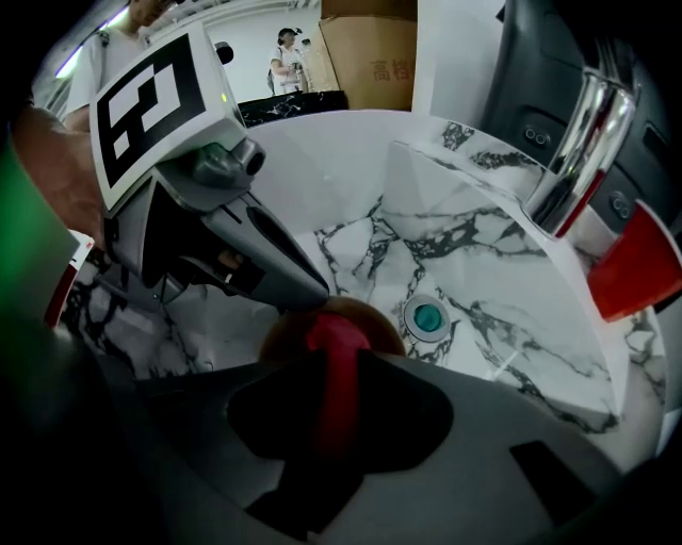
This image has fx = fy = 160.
How distant is the spot at pixel (405, 317) from the spot at pixel (246, 314)? In centimeters, please.
19.8

Which is closer to the camera if you compare the spot at pixel (314, 147) and the spot at pixel (353, 207)?
spot at pixel (314, 147)

how far away is the spot at pixel (405, 317) from the camera in this shot
In centimeters, please.
18.2

So how far away from us is the spot at pixel (218, 330) in this picture? In centimeters, please.
17.2

please estimate depth for the spot at pixel (246, 314)
In centimeters, please.
18.6

Q: distance between the spot at pixel (353, 207) and the spot at pixel (433, 172)? In centimeters, please.
14.1

Estimate how far from the lens the spot at pixel (433, 172) is. In centimeters, please.
14.5

the depth at the spot at pixel (443, 165)? In centimeters, please.
13.4

